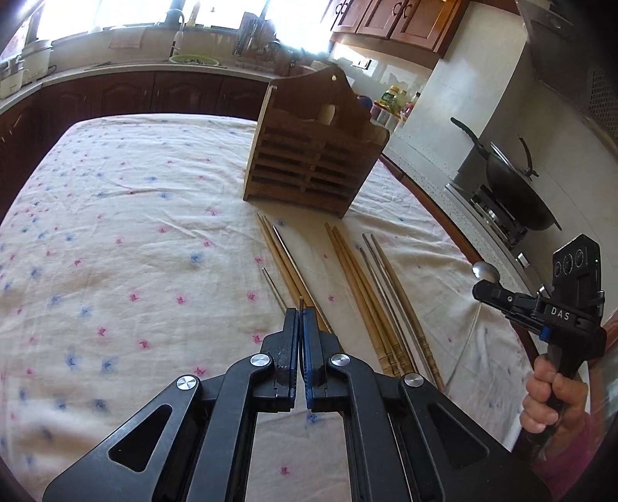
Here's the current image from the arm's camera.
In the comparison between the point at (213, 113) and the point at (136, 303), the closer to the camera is the point at (136, 303).
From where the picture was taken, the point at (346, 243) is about 29.0 centimeters away.
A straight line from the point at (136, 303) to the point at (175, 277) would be 4.0 centimeters long.
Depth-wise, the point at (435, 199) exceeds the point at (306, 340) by 39.7 centimeters.
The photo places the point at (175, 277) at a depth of 17.5 centimeters.
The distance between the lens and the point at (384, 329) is 21.4 centimeters.
